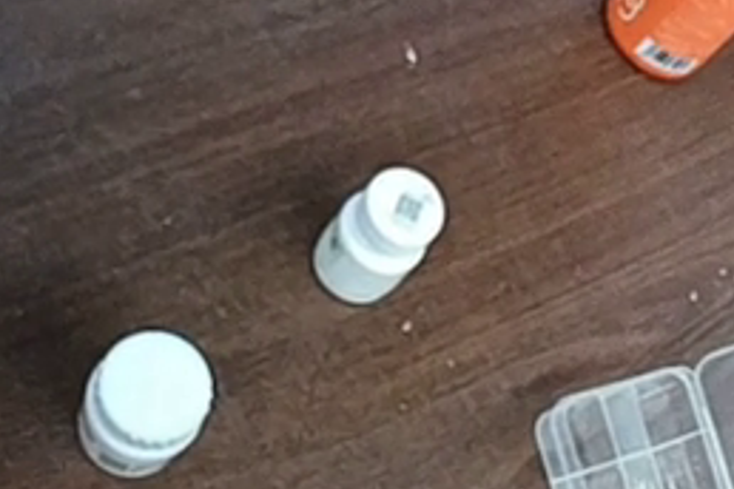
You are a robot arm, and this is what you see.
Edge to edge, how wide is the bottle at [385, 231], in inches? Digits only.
1.2
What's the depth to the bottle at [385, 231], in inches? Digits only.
11.1
